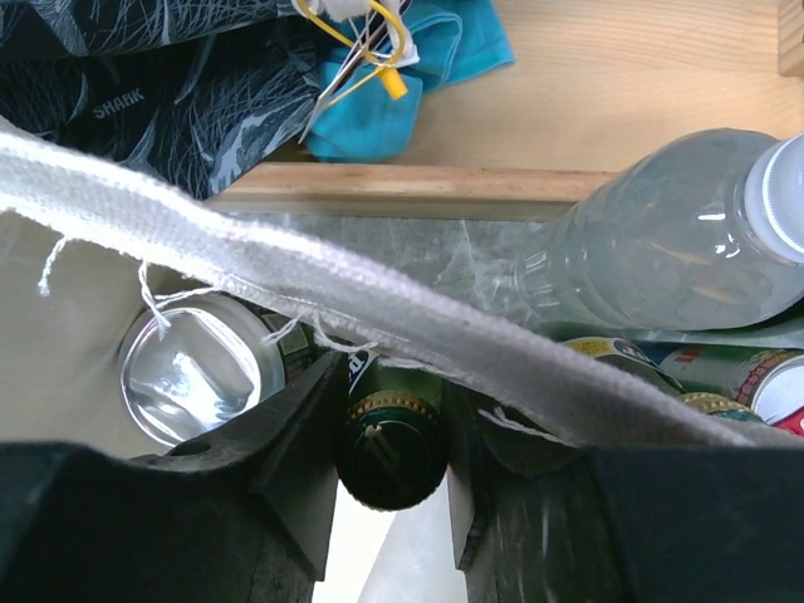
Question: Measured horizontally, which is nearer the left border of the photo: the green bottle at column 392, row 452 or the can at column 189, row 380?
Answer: the can

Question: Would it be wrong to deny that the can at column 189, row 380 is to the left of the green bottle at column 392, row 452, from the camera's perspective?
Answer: yes

